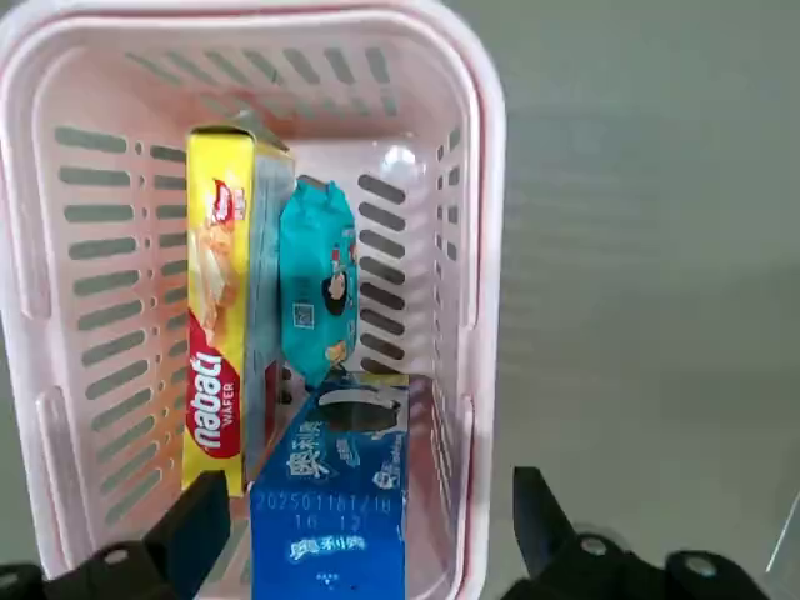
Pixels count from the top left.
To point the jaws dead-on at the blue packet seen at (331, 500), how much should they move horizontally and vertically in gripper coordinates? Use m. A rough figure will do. left 0.02 metres, then down 0.02 metres
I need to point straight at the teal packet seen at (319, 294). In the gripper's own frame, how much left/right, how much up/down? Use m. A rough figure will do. left 0.04 metres, then up 0.04 metres
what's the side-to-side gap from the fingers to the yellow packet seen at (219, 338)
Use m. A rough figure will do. left 0.09 metres
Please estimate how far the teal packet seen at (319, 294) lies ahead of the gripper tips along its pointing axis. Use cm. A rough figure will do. 14 centimetres
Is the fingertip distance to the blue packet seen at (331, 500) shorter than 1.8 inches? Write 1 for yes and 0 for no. 1
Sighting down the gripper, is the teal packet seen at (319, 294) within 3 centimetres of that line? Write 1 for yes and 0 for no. 0
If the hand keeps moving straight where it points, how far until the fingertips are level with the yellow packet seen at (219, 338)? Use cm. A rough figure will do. 10 centimetres
